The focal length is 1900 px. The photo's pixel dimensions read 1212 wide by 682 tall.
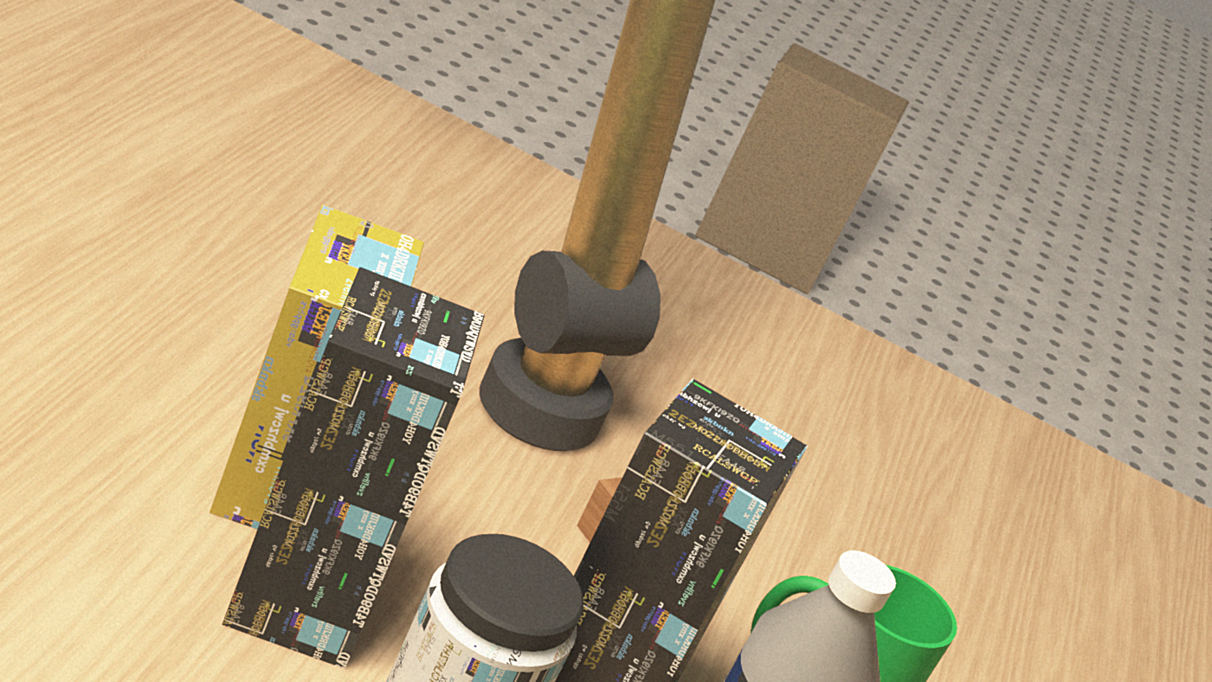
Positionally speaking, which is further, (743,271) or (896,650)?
(743,271)

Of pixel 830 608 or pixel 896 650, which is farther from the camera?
pixel 896 650

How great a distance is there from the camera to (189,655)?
97.6 cm

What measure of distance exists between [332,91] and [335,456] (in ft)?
2.188

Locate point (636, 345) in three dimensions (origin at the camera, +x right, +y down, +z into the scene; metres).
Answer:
(0.020, 0.003, 1.233)

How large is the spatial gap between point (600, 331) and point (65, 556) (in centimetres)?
36.9

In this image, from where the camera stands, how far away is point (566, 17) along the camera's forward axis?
11.654 ft

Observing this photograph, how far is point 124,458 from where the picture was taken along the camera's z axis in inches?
42.59

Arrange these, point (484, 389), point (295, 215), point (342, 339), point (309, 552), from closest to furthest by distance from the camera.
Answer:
point (342, 339), point (309, 552), point (484, 389), point (295, 215)

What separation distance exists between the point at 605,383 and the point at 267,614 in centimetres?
35.0

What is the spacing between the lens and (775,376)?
1.444 m

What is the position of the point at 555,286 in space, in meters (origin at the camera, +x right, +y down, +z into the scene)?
(-0.032, -0.034, 1.200)

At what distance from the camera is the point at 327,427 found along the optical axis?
0.932m

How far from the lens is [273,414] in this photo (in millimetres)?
1033

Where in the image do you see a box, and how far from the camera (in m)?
(354, 466), 0.943 m

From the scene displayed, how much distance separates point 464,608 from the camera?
36.42 inches

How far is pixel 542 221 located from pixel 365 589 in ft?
1.876

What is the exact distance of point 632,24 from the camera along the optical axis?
1157 mm
